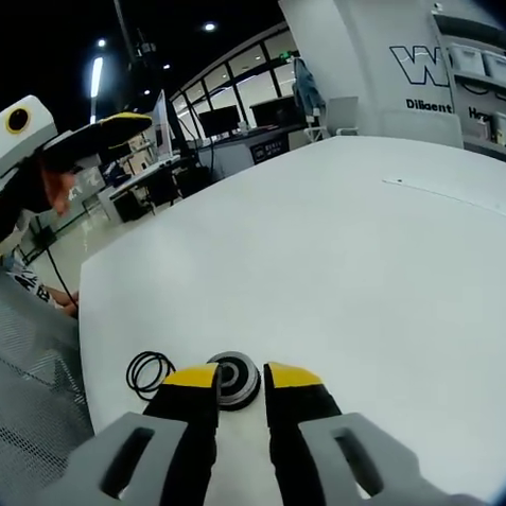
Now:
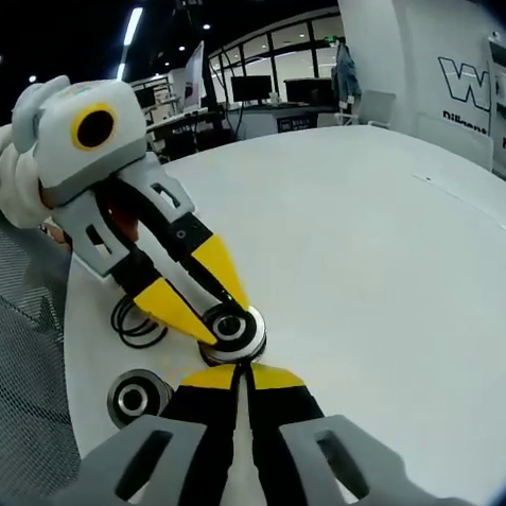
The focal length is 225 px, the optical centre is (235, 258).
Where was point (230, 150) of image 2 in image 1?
[209, 193]
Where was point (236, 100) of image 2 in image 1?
[207, 135]
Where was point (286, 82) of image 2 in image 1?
[252, 107]
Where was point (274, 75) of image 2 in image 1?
[239, 104]
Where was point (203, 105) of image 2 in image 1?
[174, 152]
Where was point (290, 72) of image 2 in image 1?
[253, 97]
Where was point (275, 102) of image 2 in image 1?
[245, 131]
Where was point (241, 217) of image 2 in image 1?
[228, 263]
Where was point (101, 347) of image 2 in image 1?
[121, 403]
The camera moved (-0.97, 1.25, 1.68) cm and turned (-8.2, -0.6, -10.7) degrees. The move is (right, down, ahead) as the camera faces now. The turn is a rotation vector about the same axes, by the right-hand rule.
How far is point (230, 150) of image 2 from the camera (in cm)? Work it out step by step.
Same point in image 1: (209, 193)
Lens distortion: too large to triangulate
Depth by eye ≈ 52.5 cm
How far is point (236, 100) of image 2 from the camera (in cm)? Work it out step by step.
Same point in image 1: (207, 135)
Lens distortion: too large to triangulate
Depth by eye ≈ 218.8 cm
